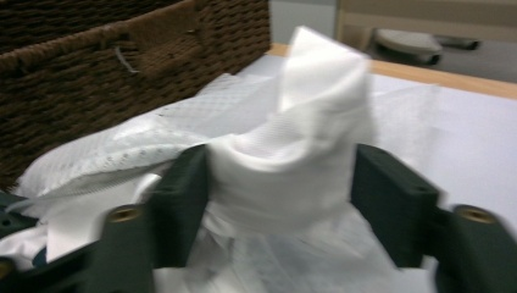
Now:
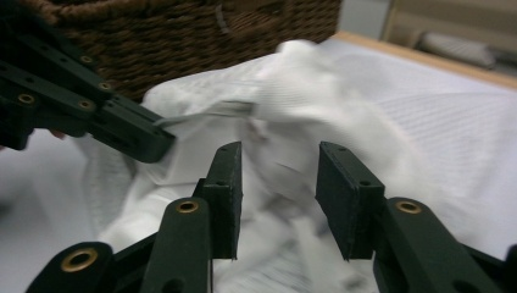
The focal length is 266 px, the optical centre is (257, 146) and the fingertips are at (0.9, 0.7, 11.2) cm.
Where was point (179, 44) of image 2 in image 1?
[80, 94]
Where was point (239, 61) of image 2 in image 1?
[162, 97]
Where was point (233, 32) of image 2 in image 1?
[145, 70]
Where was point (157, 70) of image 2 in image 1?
[57, 127]
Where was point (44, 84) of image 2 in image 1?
out of view
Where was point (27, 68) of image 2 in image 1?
out of view
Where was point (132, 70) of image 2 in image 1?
[21, 133]
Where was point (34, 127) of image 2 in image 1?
out of view
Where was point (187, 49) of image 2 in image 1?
[91, 98]
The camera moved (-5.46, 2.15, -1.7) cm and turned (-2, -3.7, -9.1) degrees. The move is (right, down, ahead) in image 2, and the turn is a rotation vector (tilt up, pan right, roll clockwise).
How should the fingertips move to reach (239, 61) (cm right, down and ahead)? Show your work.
Same point in image 1: (162, 97)
Lens distortion: small
Corrected for the turn = (162, 97) rotated by (2, 3.7, 9.1) degrees = (190, 75)
Shift in x = 190 − 239 = -49 px
Pixels from centre = 190 − 257 = -67 px
Depth = (focal length × move right − pixels from centre × move ahead) ÷ shift = (266 × (-5.46) − (-67) × (-1.7)) ÷ (-49) = (-1452.36 − 113.9) ÷ (-49) = -1566.26 ÷ (-49) = 32.0 cm
Right of the camera = (x − centre x) × depth ÷ focal length = (239 − 257) × 32.0 ÷ 266 = -2.2 cm
Down from the camera = (y − centre y) × depth ÷ focal length = (61 − 146) × 32.0 ÷ 266 = -10.2 cm
Offset = (right, down, depth) − fingertips = (-2.2, -10.2, 32.0) − (0.9, 0.7, 11.2) = (-3.1, -10.9, 20.8) cm
Between the fingers? no
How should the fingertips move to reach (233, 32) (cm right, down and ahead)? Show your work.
Same point in image 1: (145, 70)
Lens distortion: small
Corrected for the turn = (145, 70) rotated by (2, 3.7, 9.1) degrees = (177, 46)
Shift in x = 177 − 233 = -56 px
Pixels from centre = 177 − 257 = -80 px
Depth = (focal length × move right − pixels from centre × move ahead) ÷ shift = (266 × (-5.46) − (-80) × (-1.7)) ÷ (-56) = (-1452.36 − 136) ÷ (-56) = -1588.36 ÷ (-56) = 28.4 cm
Right of the camera = (x − centre x) × depth ÷ focal length = (233 − 257) × 28.4 ÷ 266 = -2.6 cm
Down from the camera = (y − centre y) × depth ÷ focal length = (32 − 146) × 28.4 ÷ 266 = -12.2 cm
Offset = (right, down, depth) − fingertips = (-2.6, -12.2, 28.4) − (0.9, 0.7, 11.2) = (-3.5, -12.9, 17.2) cm
Between the fingers? no
